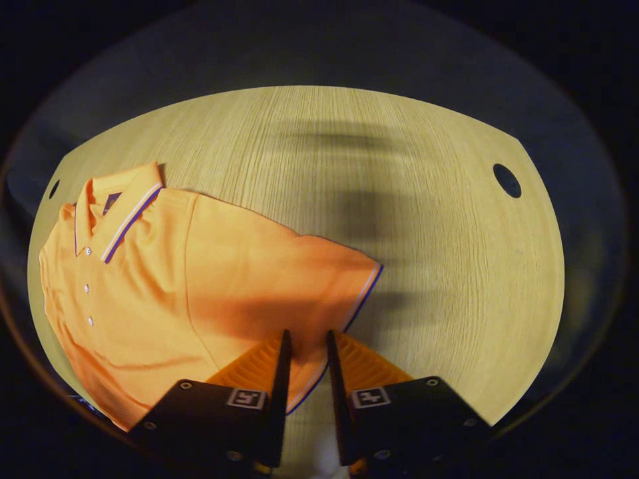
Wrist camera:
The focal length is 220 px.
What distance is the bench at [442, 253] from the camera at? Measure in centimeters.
approximately 15.6 centimeters
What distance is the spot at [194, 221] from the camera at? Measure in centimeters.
approximately 15.0 centimeters
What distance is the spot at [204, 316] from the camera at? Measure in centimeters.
approximately 13.0 centimeters
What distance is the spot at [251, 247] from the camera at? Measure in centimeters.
approximately 14.9 centimeters
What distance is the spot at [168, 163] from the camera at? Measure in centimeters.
approximately 16.9 centimeters
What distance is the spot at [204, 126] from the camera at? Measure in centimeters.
approximately 18.5 centimeters
